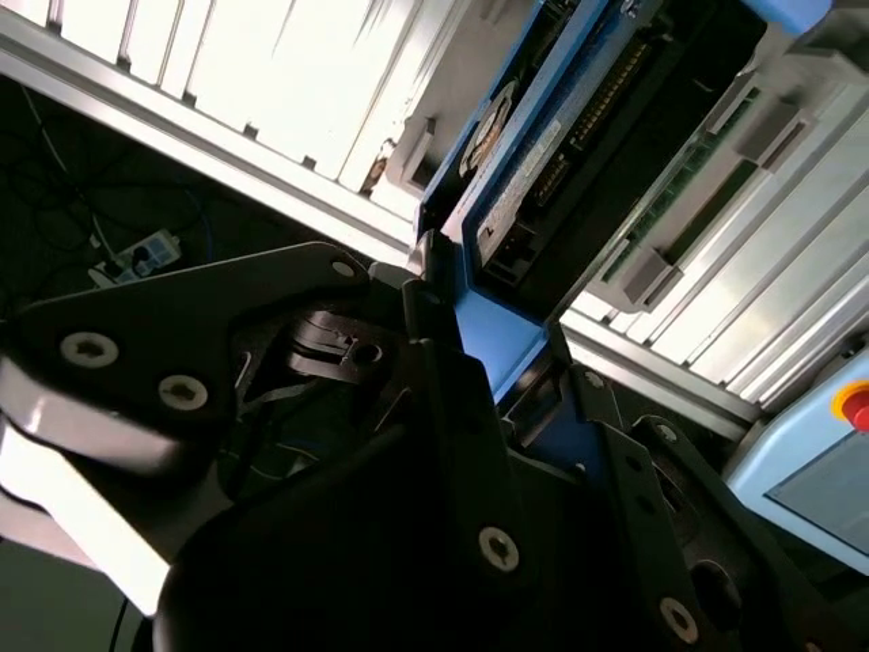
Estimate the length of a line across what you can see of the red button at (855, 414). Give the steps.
True size ≈ 2.6 cm
Edges: (855, 393), (855, 429)
Size in pixels = 429 - 393 = 36 px
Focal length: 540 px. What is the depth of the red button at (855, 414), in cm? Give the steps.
Depth = focal length * true size / size in pixels = 540 * 2.6 / 36 = 39.0 cm
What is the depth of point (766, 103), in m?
0.31
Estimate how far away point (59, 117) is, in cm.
111.7
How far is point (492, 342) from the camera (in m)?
0.13
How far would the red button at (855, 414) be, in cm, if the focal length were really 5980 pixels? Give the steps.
Depth = focal length * true size / size in pixels = 5980 * 2.6 / 36 = 431.9 cm
